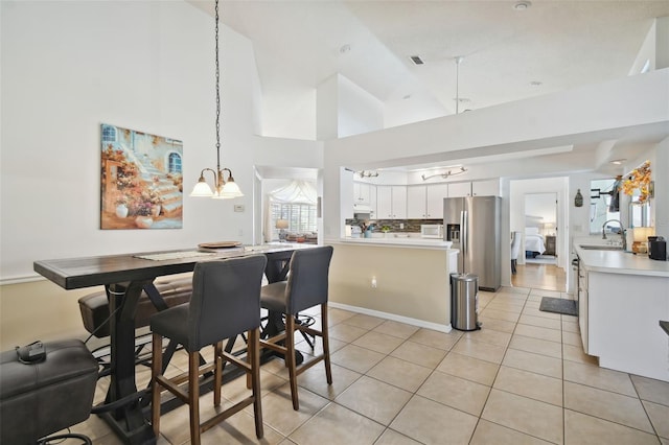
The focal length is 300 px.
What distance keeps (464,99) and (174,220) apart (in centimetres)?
470

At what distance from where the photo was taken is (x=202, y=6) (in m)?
3.43

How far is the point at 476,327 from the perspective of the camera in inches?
138

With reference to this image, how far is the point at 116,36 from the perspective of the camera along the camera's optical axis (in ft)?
9.32

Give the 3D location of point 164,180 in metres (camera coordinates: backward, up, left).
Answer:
(-3.19, 0.45, 1.82)

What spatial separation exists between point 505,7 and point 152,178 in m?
3.80

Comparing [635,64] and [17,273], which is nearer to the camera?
[17,273]

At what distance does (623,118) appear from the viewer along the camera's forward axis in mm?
2518

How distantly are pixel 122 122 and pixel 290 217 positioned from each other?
6.30m

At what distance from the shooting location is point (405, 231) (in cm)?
754

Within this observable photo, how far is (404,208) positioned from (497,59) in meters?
3.93

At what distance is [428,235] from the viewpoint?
6555 mm

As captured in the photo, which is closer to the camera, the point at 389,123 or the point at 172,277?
the point at 172,277

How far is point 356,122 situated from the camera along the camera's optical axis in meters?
4.83

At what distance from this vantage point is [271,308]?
233 centimetres

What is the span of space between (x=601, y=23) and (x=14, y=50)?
16.4 ft

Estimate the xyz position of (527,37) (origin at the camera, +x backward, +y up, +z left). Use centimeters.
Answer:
(-313, 195, -203)

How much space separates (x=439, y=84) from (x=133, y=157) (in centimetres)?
414

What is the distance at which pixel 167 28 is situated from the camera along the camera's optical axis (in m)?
3.23

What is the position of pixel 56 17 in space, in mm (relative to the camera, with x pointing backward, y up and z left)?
(-2498, 1726, 2333)

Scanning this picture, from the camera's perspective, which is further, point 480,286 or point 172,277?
point 480,286

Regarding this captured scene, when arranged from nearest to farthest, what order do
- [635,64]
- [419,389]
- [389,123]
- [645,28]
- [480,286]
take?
[419,389] < [645,28] < [635,64] < [480,286] < [389,123]

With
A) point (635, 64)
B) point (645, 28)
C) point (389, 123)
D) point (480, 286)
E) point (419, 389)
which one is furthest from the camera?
point (389, 123)
